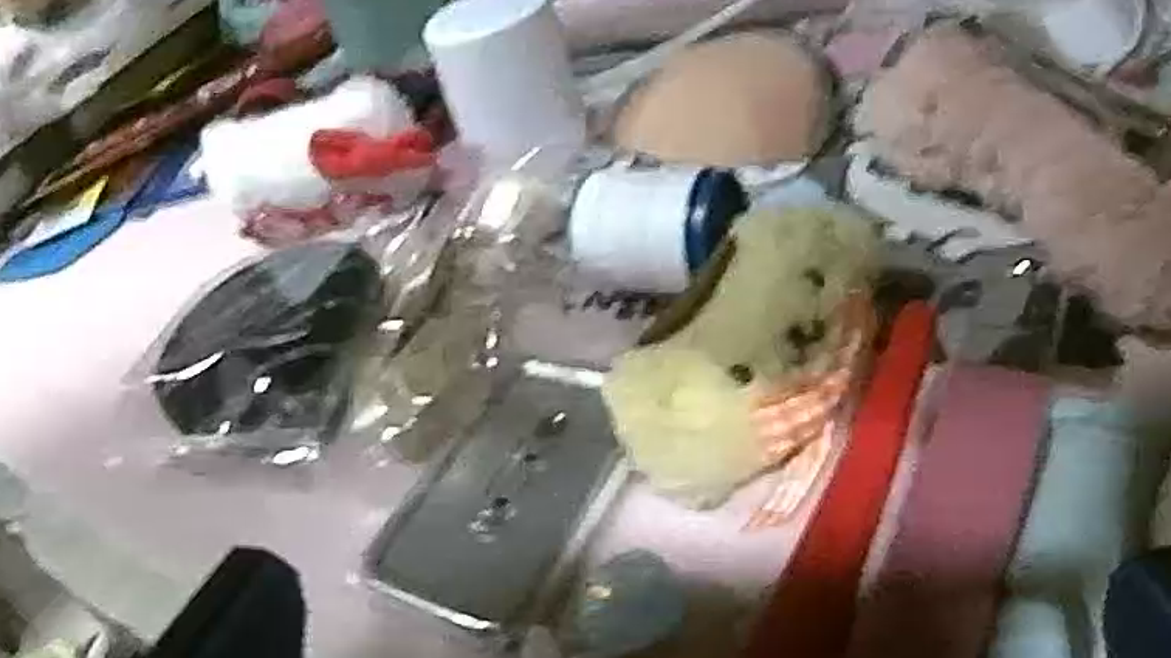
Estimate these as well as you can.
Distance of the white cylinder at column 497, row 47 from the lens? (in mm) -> That's 257 mm.
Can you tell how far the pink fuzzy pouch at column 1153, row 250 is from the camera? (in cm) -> Close to 17 cm.
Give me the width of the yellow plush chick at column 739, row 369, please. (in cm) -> About 3 cm, judging by the image.
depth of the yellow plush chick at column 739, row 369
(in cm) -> It's about 17 cm away.
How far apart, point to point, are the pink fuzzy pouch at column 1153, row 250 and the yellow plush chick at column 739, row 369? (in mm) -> Looks like 85 mm.
